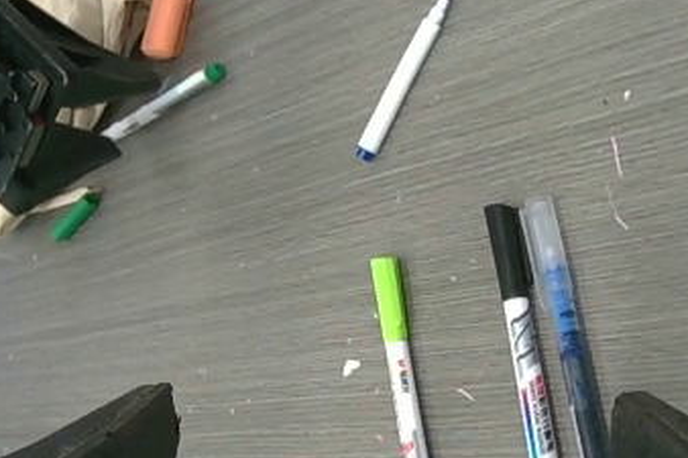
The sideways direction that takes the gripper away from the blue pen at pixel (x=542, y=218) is left.
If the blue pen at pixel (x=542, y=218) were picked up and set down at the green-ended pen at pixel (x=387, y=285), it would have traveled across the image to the left.
